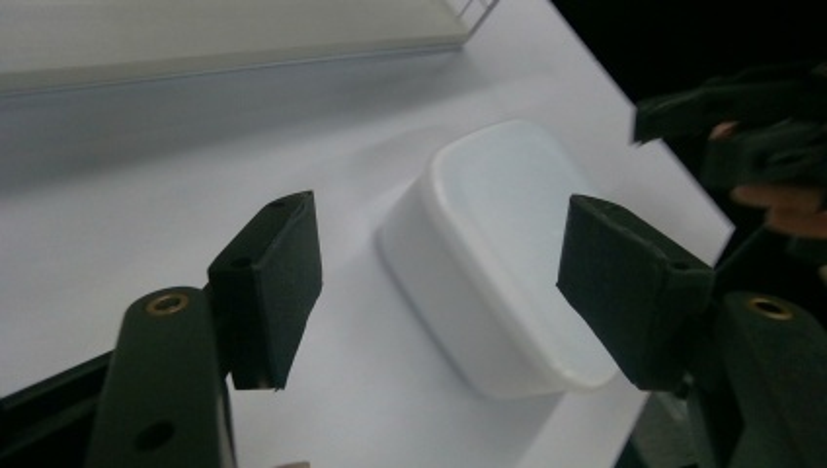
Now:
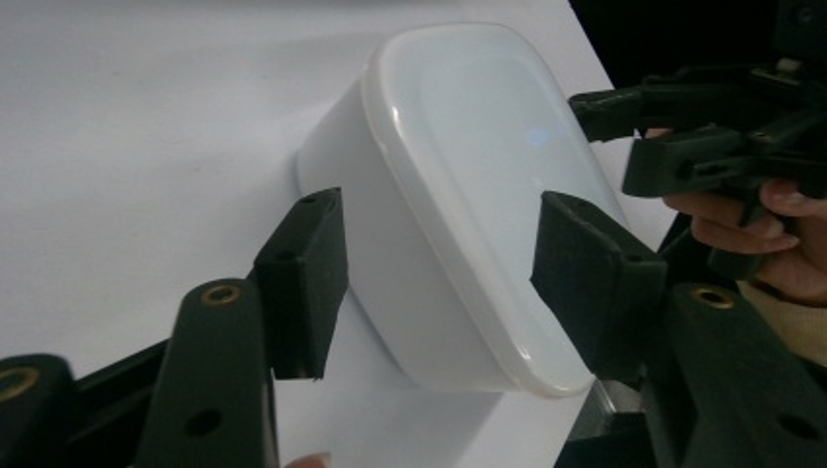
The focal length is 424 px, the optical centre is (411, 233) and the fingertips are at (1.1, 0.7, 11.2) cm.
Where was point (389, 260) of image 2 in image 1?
[447, 295]
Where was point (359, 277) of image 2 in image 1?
[427, 306]
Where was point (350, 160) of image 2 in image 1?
[412, 227]
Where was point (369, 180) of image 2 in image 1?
[424, 239]
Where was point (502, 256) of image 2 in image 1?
[524, 281]
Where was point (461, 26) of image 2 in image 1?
[497, 125]
